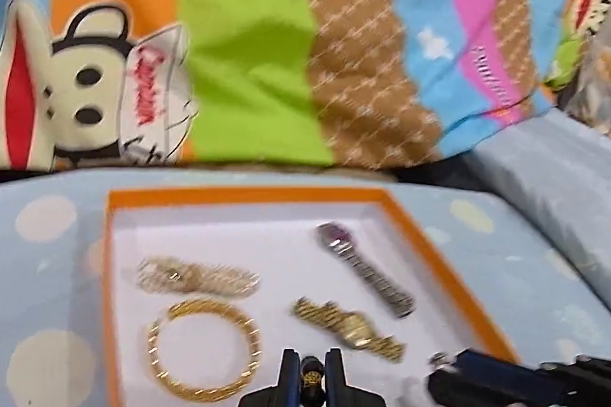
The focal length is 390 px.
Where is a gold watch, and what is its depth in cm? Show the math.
Location: (351, 326)
Endpoints: (301, 298), (401, 357)
Apparent size = √((401 − 301)² + (357 − 298)²) = 116 px
Physical size ≈ 6.9 cm
Distance from the camera = focal length × physical size ÷ apparent size = 390 × 6.9 ÷ 116 = 23.2 cm
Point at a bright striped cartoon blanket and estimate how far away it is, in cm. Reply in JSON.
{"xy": [19, 7], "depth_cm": 21.0}
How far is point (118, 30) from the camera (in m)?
0.292
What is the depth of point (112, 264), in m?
0.208
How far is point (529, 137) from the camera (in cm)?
52.5
